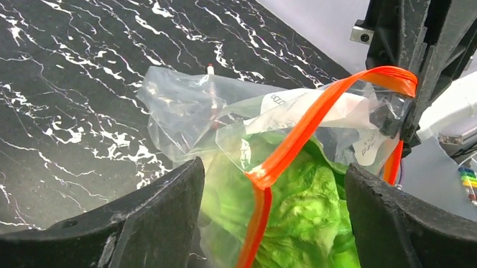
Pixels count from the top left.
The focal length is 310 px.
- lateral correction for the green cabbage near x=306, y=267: Right
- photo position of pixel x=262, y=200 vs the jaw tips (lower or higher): Lower
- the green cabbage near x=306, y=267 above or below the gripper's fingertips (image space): Below
